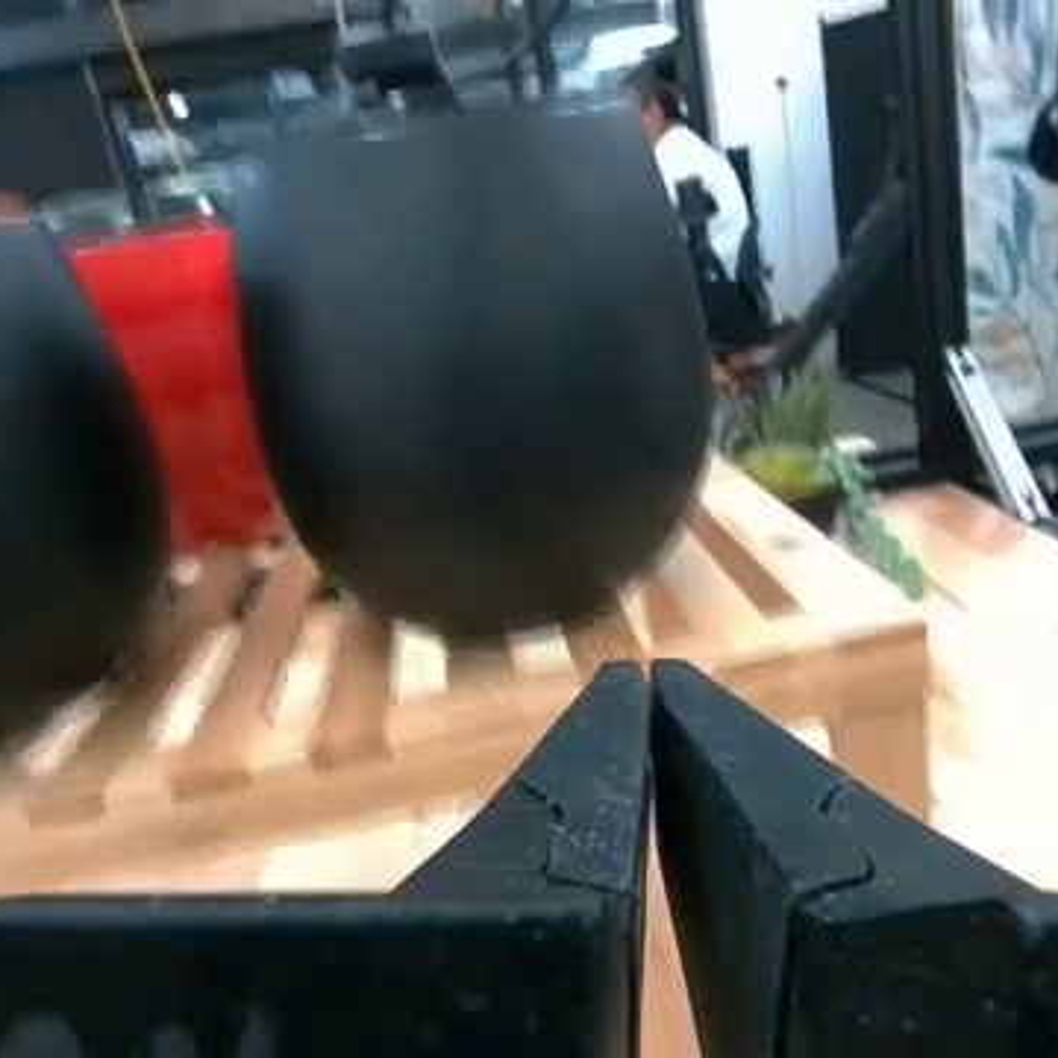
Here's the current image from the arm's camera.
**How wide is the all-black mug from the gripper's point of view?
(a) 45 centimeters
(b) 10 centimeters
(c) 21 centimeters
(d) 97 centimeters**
b

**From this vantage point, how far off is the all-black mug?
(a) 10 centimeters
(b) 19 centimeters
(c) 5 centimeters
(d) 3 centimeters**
b

